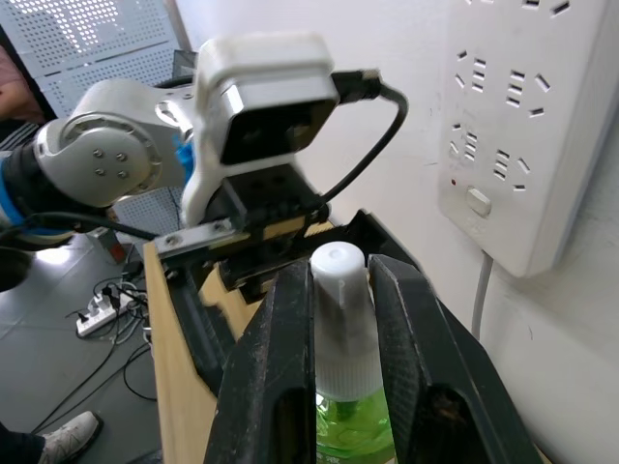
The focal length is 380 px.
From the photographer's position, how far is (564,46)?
0.161 meters

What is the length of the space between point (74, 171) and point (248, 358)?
0.203 m

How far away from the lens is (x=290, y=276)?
0.276 ft

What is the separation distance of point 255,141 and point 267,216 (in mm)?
31

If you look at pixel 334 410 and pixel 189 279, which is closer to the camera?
pixel 334 410

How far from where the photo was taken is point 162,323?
46.9 centimetres

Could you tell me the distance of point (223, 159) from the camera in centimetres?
14.7

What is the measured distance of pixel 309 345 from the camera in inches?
2.58

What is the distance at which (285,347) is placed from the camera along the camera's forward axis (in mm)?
65

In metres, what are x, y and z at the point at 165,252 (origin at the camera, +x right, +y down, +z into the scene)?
(-0.055, 0.008, 0.145)

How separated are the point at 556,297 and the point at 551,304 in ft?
0.036

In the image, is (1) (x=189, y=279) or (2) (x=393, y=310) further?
(1) (x=189, y=279)

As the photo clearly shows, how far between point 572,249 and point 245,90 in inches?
8.67

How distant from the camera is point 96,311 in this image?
4.525ft

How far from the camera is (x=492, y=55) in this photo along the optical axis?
0.195 meters

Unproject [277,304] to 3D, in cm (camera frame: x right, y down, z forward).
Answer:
(-0.6, 1.4, 7.6)

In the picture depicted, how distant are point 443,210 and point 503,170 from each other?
7.5 cm

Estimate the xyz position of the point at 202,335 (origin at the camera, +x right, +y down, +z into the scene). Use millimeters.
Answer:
(-36, 35, 128)

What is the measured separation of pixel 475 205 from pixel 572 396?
0.564 feet

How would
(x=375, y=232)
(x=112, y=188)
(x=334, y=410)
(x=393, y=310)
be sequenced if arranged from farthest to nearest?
(x=112, y=188)
(x=375, y=232)
(x=334, y=410)
(x=393, y=310)

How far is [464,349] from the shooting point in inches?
2.55

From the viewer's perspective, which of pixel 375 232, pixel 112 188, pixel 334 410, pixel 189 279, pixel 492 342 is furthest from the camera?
pixel 492 342

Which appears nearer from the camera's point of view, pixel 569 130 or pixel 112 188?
pixel 569 130
